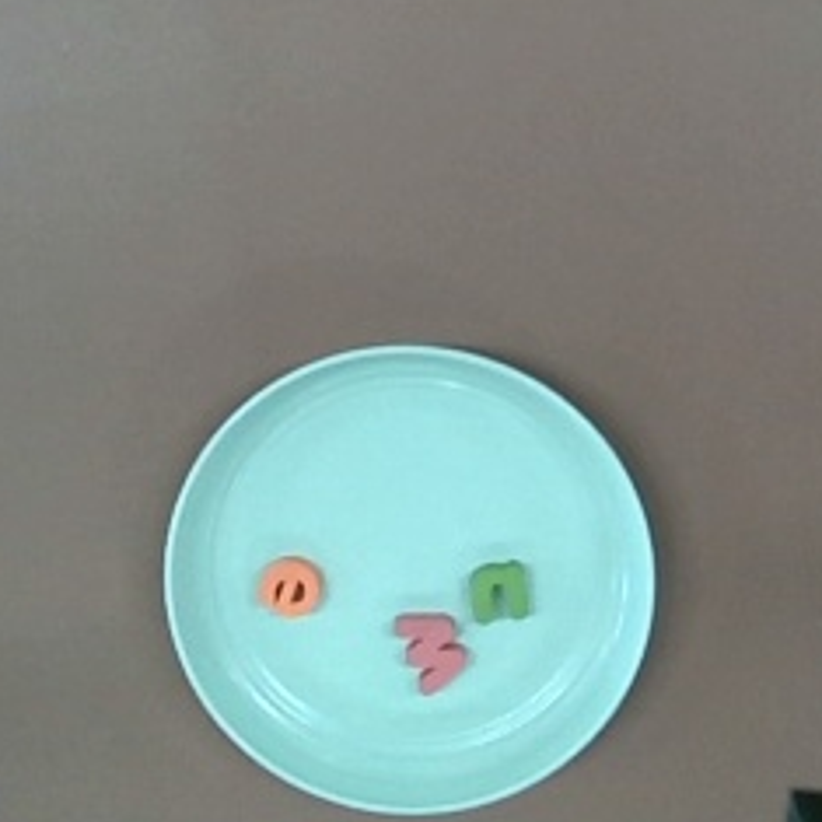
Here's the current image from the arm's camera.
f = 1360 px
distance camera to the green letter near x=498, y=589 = 22.3 inches.
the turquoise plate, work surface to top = 0.7 inches.
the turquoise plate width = 7.8 inches.
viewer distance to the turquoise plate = 22.1 inches.
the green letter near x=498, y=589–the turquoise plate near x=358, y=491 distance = 2.8 inches.
